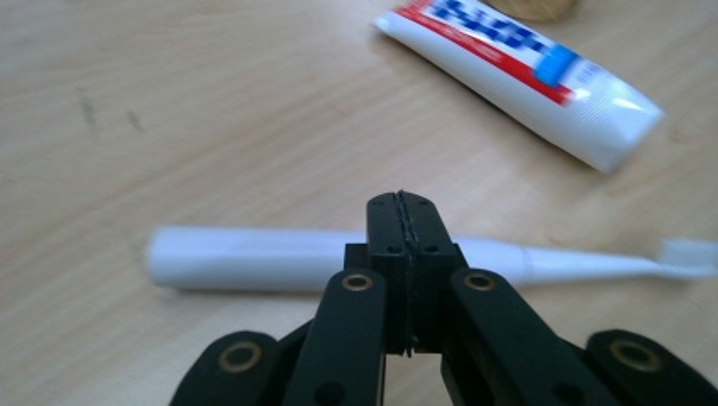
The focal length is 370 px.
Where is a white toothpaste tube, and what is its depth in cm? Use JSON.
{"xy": [559, 93], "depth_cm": 17.1}
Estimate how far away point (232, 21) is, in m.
0.232
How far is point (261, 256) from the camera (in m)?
0.146
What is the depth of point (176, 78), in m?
0.210
